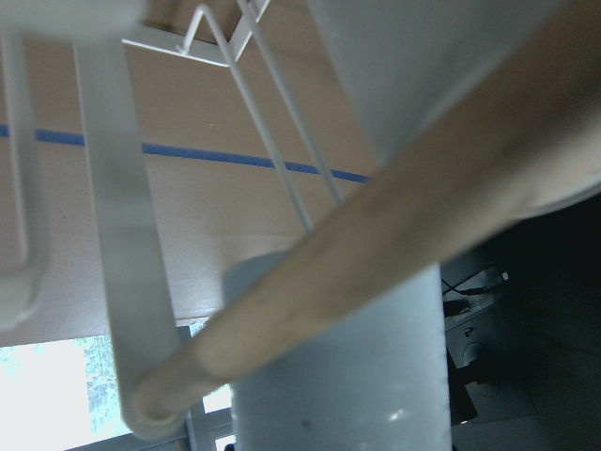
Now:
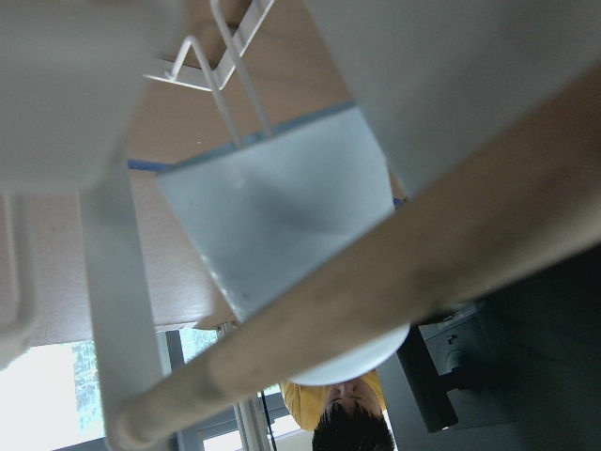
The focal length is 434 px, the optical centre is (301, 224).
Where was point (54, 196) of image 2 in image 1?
[65, 183]
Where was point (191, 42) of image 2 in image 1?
[203, 11]
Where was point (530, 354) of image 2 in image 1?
[552, 345]
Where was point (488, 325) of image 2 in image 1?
[508, 316]
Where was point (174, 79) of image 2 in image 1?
[185, 53]
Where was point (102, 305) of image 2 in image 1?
[116, 278]
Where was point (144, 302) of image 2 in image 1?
[160, 275]
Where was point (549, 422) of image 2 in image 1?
[574, 414]
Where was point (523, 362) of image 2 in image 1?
[545, 353]
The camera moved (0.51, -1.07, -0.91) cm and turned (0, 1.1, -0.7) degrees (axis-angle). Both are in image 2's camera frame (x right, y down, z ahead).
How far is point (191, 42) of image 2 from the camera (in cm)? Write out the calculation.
In image 1: (203, 11)
Lens distortion: small
With the camera's turn undone = (203, 11) rotated by (0, -1.1, 0.7) degrees = (197, 9)
Disparity in y = 9 − 42 = -33 px
Pixels from centre = 9 − 224 = -215 px
Depth = (focal length × move down − pixels from centre × move ahead) ÷ disparity = (434 × (-1.07) − (-215) × (-0.91)) ÷ (-33) = (-464.38 − 195.65) ÷ (-33) = -660.03 ÷ (-33) = 20.0 cm
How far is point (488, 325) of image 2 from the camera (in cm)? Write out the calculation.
In image 1: (508, 316)
Lens distortion: small
With the camera's turn undone = (508, 316) rotated by (0, -1.1, 0.7) degrees = (497, 318)
Disparity in x = 497 − 488 = 9 px, too small to triangulate
Depth by eye ≈ 51.5 cm
